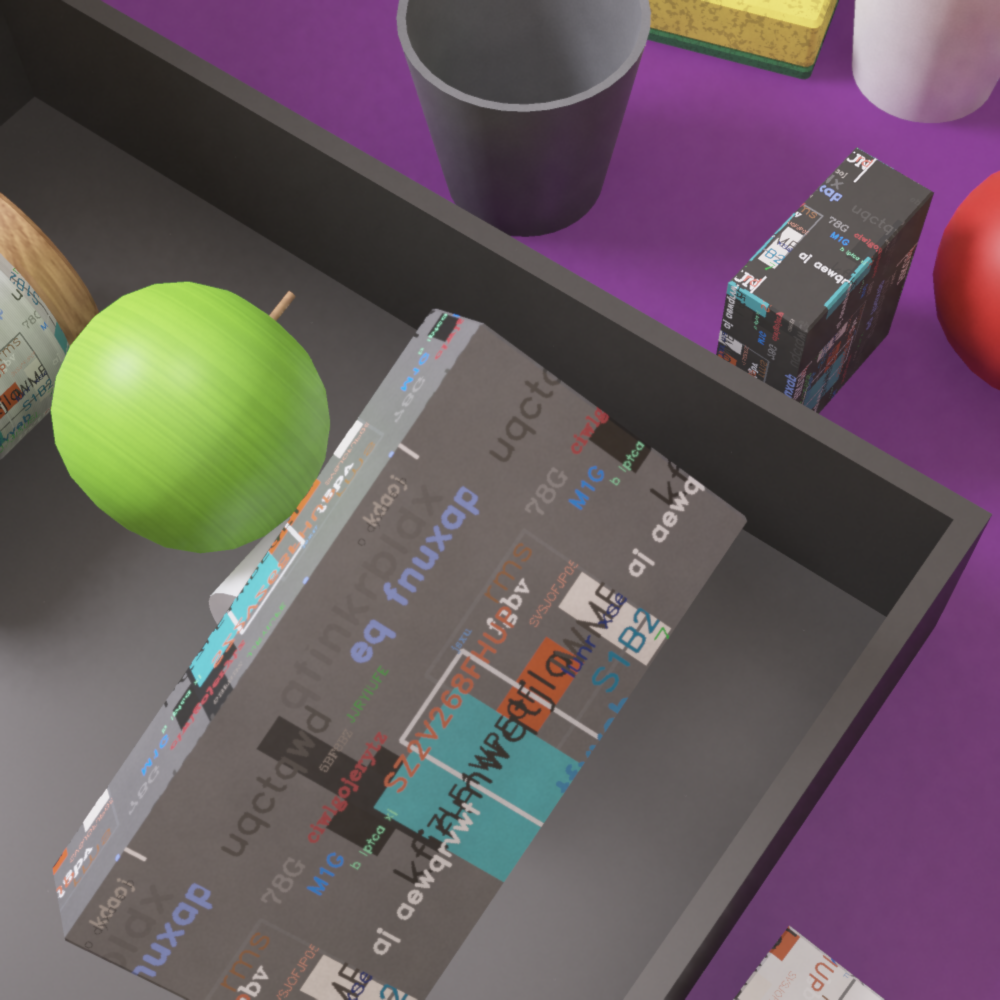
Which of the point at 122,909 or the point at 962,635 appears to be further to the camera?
the point at 962,635

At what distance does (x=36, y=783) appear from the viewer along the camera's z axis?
1.641 ft

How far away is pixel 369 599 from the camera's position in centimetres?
37.4

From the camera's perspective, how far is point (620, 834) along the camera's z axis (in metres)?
0.49

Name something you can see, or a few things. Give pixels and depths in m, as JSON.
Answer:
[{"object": "cup", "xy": [524, 63], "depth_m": 0.608}]

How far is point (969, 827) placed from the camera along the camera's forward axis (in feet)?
1.61

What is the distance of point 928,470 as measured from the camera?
0.55 metres

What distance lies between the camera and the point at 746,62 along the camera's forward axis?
638mm

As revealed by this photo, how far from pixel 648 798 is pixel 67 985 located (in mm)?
178

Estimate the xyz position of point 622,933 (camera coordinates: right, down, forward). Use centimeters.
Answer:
(3.5, 12.5, 47.4)

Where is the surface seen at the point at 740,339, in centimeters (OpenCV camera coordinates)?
(7.5, -5.0, 51.2)

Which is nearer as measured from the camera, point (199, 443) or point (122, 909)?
point (122, 909)

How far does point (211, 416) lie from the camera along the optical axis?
1.411ft

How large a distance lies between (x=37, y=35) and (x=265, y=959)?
14.37 inches

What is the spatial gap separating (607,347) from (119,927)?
230 mm

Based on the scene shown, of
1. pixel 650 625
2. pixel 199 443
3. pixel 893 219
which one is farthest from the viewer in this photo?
pixel 893 219

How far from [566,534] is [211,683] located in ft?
0.29

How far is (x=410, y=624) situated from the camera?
1.241 ft
